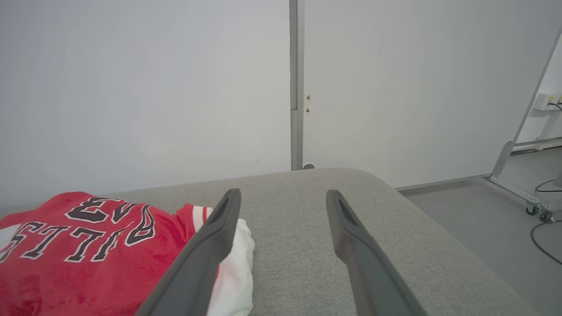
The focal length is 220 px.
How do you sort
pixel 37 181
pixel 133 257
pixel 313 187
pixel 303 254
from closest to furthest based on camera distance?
pixel 133 257 < pixel 303 254 < pixel 313 187 < pixel 37 181

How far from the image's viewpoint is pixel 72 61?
0.426 m

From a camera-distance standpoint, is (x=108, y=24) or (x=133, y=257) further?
(x=108, y=24)

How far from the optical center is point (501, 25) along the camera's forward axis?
27.83 inches

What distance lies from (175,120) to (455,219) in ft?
3.751

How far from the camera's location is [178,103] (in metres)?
0.513

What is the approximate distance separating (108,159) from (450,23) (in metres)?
1.060

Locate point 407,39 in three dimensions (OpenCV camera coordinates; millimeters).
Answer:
(388, -359, 646)

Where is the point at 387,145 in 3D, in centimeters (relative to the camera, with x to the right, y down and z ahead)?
(39.7, -4.3, 80.2)

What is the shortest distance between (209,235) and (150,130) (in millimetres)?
538

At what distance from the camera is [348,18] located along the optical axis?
578mm

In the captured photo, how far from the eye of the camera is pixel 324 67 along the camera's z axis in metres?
0.618

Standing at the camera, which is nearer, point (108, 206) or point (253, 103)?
point (108, 206)

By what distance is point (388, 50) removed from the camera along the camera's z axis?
64.6 cm

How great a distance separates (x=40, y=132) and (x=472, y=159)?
1.505 m

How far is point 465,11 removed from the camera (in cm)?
65.4

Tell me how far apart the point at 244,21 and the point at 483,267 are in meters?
0.576

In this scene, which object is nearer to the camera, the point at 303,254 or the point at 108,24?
the point at 303,254

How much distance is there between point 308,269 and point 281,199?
138 millimetres

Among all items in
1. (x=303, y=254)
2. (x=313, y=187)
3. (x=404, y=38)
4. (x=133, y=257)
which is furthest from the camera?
(x=404, y=38)

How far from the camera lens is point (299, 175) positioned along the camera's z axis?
0.452m

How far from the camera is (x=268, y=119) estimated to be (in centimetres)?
58.3

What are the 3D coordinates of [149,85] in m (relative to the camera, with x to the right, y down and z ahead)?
(-0.293, -0.162, 0.482)
